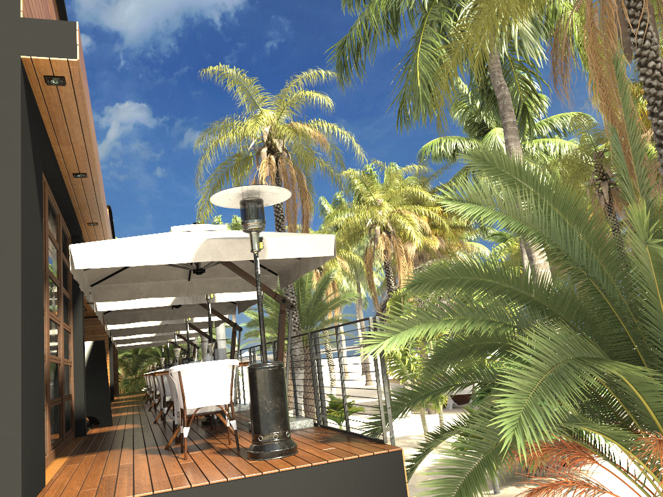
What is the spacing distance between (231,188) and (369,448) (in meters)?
2.32

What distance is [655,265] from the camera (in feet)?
12.0

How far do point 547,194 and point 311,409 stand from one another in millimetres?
17148

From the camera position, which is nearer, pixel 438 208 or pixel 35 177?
pixel 35 177

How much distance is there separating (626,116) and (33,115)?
189 inches

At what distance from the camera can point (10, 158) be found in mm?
3820

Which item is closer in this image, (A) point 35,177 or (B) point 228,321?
(A) point 35,177

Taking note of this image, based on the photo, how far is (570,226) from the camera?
5.20 meters

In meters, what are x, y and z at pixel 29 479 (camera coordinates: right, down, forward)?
(-1.94, 1.56, 3.69)

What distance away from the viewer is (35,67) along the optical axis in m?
4.14

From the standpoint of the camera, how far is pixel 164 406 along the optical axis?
806 cm

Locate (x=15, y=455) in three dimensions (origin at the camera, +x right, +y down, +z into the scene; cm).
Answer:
(-190, 131, 346)

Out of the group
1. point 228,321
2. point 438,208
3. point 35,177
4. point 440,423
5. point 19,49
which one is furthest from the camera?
point 438,208

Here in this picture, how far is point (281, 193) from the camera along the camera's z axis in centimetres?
501

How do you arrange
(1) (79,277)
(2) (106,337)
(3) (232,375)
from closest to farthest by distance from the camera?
(3) (232,375)
(1) (79,277)
(2) (106,337)

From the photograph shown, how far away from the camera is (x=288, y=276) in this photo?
735 centimetres

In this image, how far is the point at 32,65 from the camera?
411cm

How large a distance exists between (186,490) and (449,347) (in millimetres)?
3560

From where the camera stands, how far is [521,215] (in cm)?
447

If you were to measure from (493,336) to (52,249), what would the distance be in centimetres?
496

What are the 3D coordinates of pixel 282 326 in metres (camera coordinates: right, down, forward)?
(-0.55, 1.00, 6.45)

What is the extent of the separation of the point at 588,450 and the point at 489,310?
68.0 inches
